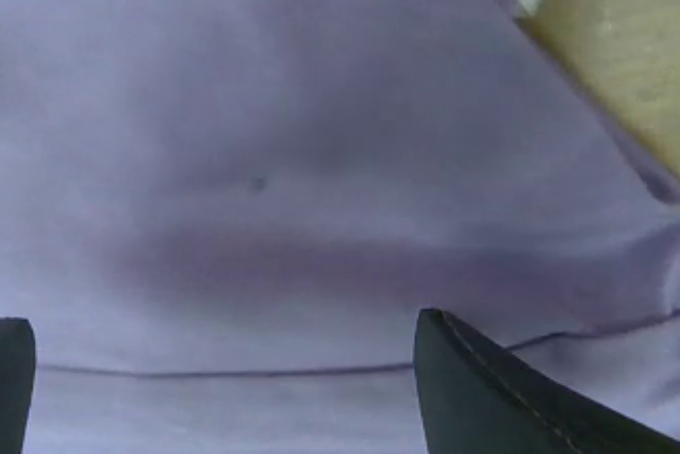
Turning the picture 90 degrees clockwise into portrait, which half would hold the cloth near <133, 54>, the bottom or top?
top
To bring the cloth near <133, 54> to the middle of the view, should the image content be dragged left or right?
right
